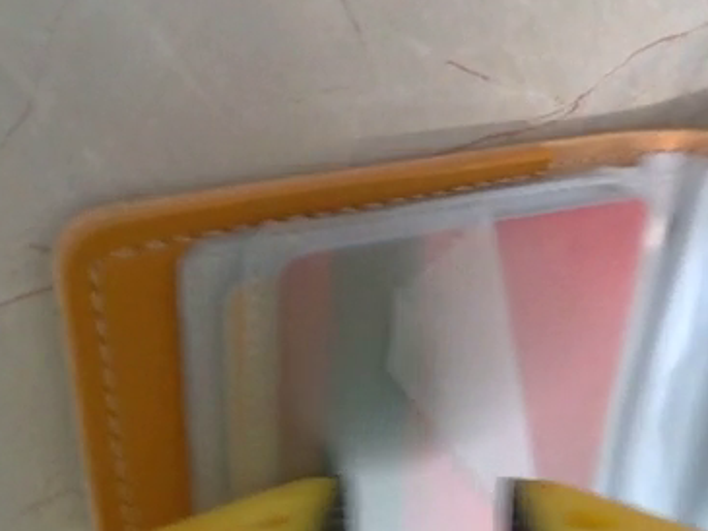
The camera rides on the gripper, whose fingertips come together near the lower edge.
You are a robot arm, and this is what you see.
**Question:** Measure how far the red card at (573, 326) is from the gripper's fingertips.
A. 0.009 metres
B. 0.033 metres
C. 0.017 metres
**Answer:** B. 0.033 metres

